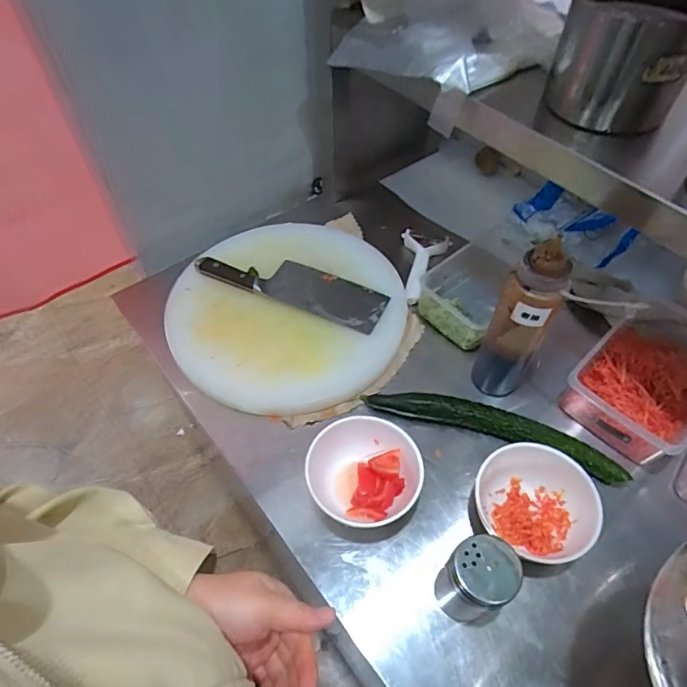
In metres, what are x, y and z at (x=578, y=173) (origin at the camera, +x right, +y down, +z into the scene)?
(0.280, -0.198, 0.603)

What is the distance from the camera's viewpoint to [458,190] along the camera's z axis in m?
1.026

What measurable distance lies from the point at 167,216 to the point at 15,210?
0.824 feet

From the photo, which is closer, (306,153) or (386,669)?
(386,669)

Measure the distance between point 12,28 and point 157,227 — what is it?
1.146 ft

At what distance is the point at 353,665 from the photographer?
1137 mm

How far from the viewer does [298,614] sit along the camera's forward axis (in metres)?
0.325

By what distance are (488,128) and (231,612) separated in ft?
1.967

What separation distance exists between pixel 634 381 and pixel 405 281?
0.374m

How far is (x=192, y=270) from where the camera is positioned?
802mm

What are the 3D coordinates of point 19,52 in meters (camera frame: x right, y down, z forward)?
(-0.438, -0.387, 0.680)

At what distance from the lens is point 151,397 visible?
65.67 inches

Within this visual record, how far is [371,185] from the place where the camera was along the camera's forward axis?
3.374 ft

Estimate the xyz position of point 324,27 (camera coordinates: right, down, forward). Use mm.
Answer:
(-33, -505, 832)

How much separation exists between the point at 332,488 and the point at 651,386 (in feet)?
1.525

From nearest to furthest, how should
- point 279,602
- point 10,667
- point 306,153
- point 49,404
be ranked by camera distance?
point 10,667, point 279,602, point 306,153, point 49,404

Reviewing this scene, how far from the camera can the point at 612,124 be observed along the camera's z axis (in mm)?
560

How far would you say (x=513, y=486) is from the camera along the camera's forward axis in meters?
0.593

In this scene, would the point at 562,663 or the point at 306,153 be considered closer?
the point at 562,663

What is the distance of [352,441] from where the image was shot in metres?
0.602

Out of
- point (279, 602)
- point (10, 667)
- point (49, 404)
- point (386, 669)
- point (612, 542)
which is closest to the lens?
point (10, 667)

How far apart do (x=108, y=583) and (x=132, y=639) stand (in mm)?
34
